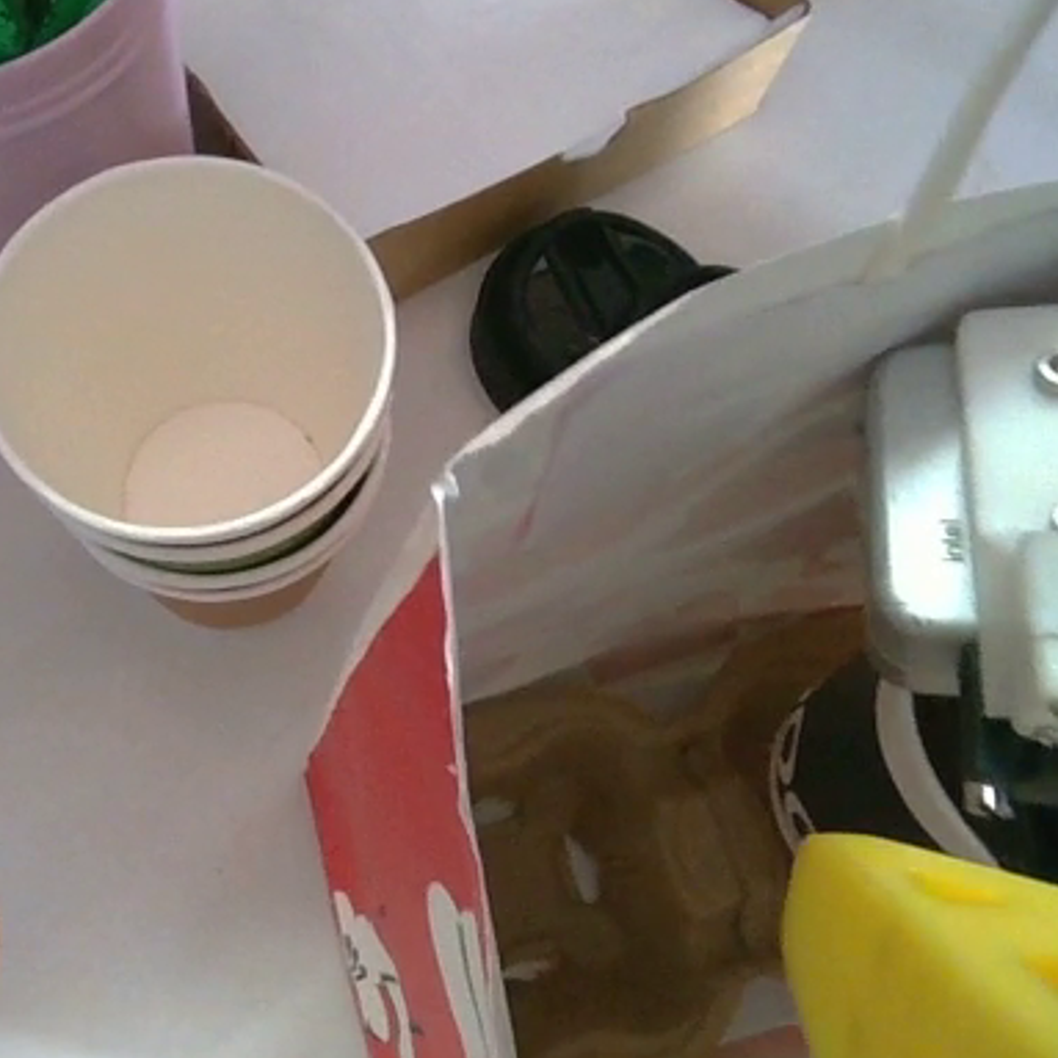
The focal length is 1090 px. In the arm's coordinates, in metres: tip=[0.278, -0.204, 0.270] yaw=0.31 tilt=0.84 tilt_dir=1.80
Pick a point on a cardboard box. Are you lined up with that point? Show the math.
Cardboard box: pixel (443, 230)
Going straight down, the gripper lands at: (318, 928)
Error right in the image ≈ 0.039 m
Error up in the image ≈ 0.218 m
Image right, in the arm's axes = (cos(yaw), sin(yaw)) = (cos(0.31), sin(0.31)) = (0.952, 0.305)
Image up, in the arm's axes = (-sin(yaw), cos(yaw)) = (-0.305, 0.952)
Move = error right · image right + error up · image up = 0.039 · (0.952, 0.305) + 0.218 · (-0.305, 0.952) = (-0.029, 0.219) m
Target = tip + move = (0.278, -0.204) + (-0.029, 0.219) = (0.249, 0.015) m
Length of the move = √((-0.029)² + 0.219²) = 0.221 m
Lined up (within 0.02 m)? 0.221 ≥ 0.02, so no
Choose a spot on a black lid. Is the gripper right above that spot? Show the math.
Black lid: pixel (584, 272)
Going straight down, the gripper lands at: (318, 928)
Error right in the image ≈ 0.089 m
Error up in the image ≈ 0.210 m
Image right, in the arm's axes = (cos(yaw), sin(yaw)) = (cos(0.31), sin(0.31)) = (0.952, 0.305)
Image up, in the arm's axes = (-sin(yaw), cos(yaw)) = (-0.305, 0.952)
Move = error right · image right + error up · image up = 0.089 · (0.952, 0.305) + 0.210 · (-0.305, 0.952) = (0.021, 0.227) m
Target = tip + move = (0.278, -0.204) + (0.021, 0.227) = (0.299, 0.023) m
Length of the move = √(0.021² + 0.227²) = 0.228 m
Lined up (within 0.02 m)? 0.228 ≥ 0.02, so no
